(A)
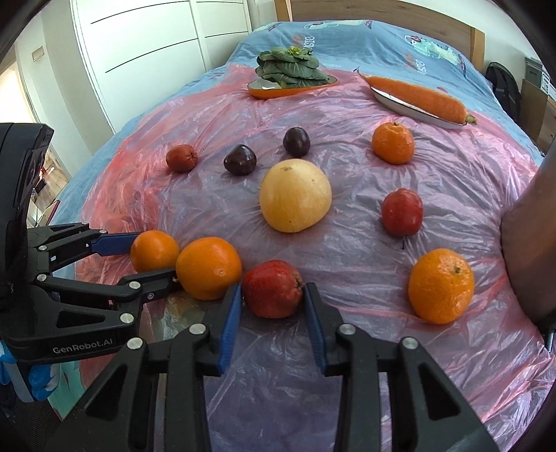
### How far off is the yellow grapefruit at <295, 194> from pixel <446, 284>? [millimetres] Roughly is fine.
103

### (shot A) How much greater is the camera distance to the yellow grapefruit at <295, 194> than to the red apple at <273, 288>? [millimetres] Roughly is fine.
26

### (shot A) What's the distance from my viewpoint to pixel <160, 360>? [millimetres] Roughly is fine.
61

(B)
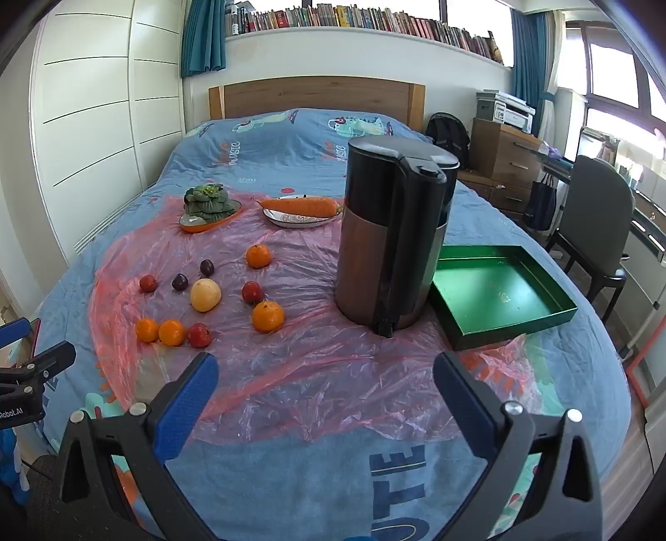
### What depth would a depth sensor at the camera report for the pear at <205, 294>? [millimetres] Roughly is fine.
357

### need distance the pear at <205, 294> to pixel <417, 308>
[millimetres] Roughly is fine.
310

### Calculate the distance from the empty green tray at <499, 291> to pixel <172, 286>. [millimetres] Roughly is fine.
584

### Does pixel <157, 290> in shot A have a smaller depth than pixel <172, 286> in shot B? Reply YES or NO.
YES

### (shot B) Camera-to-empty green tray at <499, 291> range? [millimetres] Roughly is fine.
390

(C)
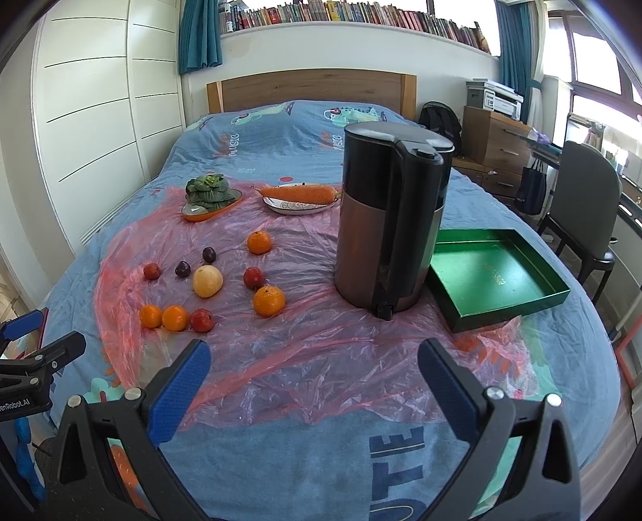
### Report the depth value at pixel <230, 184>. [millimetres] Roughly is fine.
668

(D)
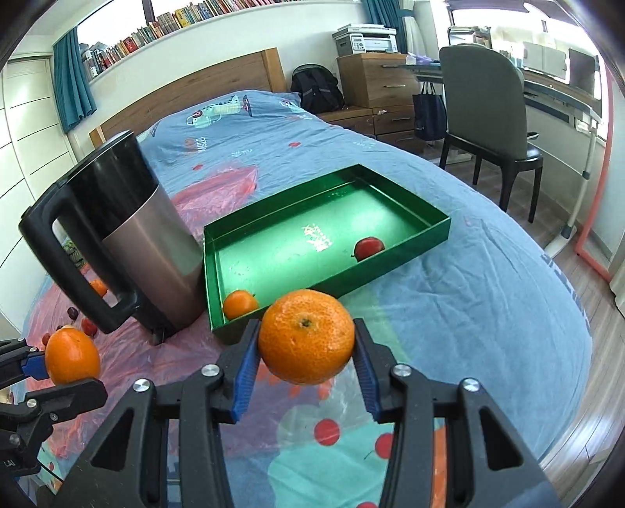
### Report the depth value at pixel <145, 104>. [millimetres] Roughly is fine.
1148

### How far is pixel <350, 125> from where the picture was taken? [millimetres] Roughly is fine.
1406

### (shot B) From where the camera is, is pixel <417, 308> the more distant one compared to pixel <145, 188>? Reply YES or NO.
NO

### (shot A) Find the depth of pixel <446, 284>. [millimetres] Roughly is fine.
81

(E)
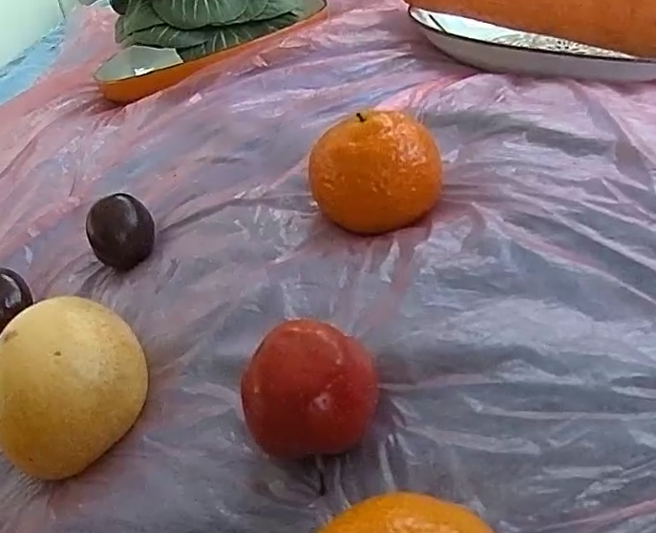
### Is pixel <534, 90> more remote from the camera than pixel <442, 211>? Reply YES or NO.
YES

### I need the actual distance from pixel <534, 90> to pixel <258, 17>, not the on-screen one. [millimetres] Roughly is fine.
203

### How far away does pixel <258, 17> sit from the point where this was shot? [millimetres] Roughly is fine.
370

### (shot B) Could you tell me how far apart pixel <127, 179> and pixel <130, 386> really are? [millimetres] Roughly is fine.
1345

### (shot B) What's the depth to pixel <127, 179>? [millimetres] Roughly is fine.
1025

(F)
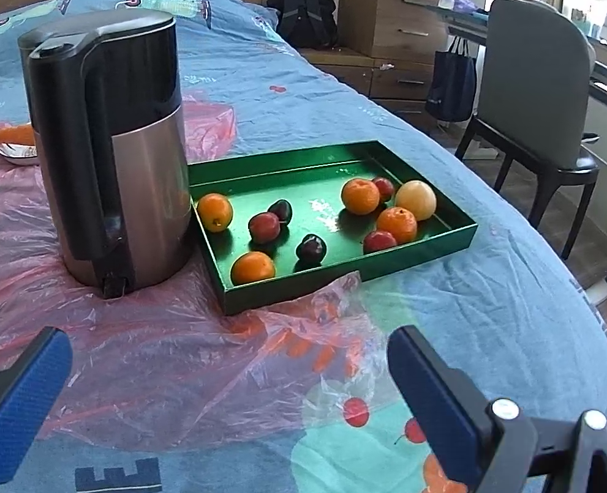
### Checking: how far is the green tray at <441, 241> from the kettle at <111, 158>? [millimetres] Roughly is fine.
326

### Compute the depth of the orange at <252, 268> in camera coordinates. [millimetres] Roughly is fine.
317

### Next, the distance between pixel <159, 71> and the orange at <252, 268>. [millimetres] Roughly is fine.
176

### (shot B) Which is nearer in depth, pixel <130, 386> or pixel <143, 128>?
pixel <130, 386>

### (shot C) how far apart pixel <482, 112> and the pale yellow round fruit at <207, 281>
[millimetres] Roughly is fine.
1953

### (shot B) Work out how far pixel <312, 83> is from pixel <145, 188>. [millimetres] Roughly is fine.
1285

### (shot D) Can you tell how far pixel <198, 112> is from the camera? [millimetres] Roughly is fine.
1050

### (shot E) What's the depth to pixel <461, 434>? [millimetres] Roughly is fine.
127

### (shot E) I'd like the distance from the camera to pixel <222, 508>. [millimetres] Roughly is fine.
126

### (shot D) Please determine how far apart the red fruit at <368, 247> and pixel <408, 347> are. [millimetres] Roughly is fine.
112

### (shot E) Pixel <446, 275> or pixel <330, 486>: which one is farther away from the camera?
pixel <446, 275>

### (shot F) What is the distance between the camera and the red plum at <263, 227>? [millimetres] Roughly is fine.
375

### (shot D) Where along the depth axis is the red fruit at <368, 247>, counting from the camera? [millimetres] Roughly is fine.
250

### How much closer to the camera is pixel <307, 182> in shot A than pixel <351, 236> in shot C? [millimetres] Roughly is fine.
168

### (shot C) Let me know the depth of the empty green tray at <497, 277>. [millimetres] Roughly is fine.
361

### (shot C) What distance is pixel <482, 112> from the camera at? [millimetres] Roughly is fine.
1178

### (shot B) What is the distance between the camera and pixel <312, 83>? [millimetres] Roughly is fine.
1371

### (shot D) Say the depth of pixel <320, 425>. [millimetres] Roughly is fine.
159

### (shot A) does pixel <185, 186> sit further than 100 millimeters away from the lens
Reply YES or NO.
YES

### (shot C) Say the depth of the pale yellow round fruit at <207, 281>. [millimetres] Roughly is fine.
358

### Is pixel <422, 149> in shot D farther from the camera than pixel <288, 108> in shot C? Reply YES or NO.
YES

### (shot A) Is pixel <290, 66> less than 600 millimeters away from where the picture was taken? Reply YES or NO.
YES

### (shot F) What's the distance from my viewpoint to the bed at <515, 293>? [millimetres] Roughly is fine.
349

